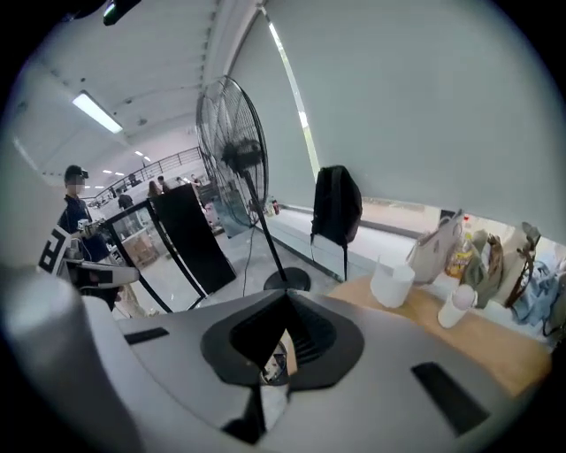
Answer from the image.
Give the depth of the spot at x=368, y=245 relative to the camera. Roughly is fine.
70 cm.

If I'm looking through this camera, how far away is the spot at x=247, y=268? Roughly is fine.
140 cm.

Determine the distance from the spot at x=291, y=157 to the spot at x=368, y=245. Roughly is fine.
91 cm.

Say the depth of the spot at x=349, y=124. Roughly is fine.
59 cm.

